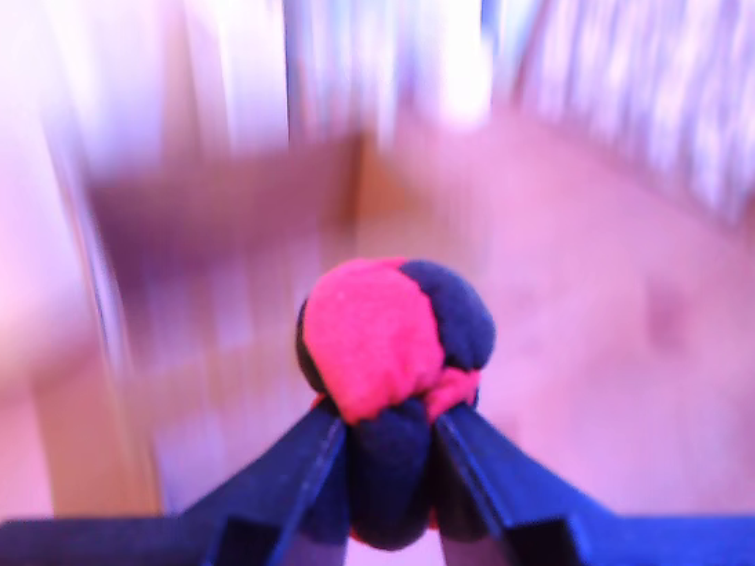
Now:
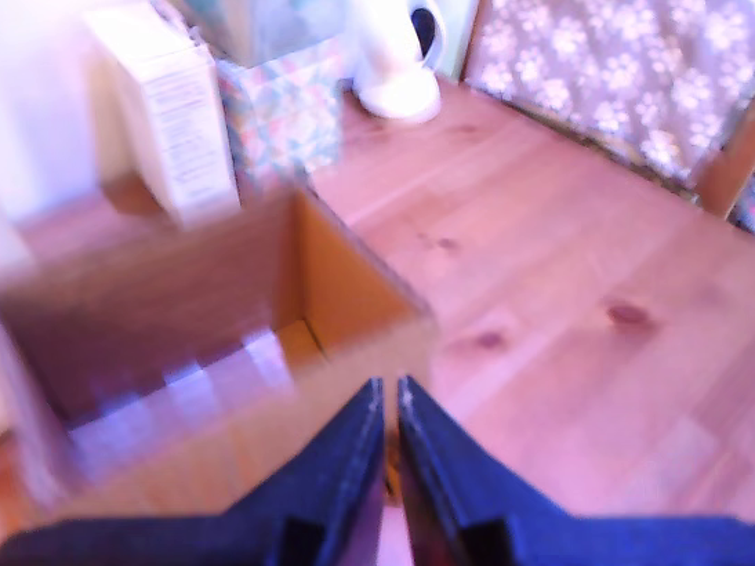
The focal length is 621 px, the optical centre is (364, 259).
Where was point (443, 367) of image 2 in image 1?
hidden
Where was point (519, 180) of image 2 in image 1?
[562, 193]
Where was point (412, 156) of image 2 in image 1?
[459, 162]
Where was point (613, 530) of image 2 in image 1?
on the gripper
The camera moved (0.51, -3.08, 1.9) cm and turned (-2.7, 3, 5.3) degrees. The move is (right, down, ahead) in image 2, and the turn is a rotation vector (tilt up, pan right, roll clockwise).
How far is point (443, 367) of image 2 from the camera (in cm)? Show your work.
Same point in image 1: hidden, so can't triangulate
Depth by eye ≈ 40.1 cm
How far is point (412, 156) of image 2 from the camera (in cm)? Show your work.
Same point in image 1: (459, 162)
Lens distortion: small
With the camera's turn undone = (459, 162) rotated by (2.7, -3, -5.3) degrees = (416, 126)
Parallax in y = 126 - 156 = -30 px
Pixels from centre = 126 - 259 = -133 px
Depth = (focal length * move down - pixels from centre * move ahead) / parallax = (621 * (-3.08) - (-133) * 1.9) / (-30) = (-1912.68 - (-252.7)) / (-30) = -1659.98 / (-30) = 55.3 cm
